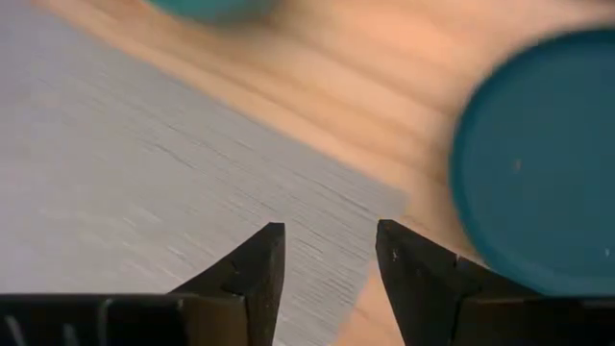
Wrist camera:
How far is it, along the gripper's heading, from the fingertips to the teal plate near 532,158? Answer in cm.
12.0

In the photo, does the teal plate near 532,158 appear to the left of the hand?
Nope.

